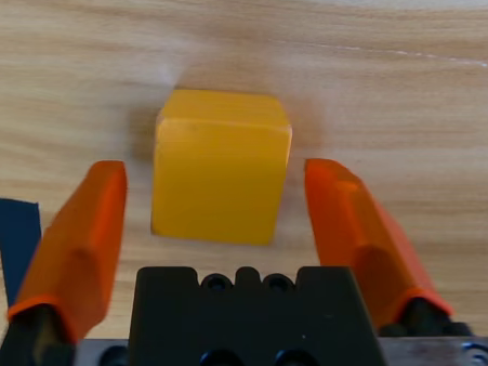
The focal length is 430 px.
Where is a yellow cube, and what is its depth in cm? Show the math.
Position in the image: (222, 149)
Edge pixels: (154, 160), (284, 172)
Apparent size = √((284 − 154)² + (172 − 160)²) = 131 px
Actual size ≈ 3.7 cm
Depth = focal length × actual size ÷ apparent size = 430 × 3.7 ÷ 131 = 12.1 cm
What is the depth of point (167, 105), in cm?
13.1
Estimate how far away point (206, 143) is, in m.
0.12
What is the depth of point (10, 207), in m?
0.18
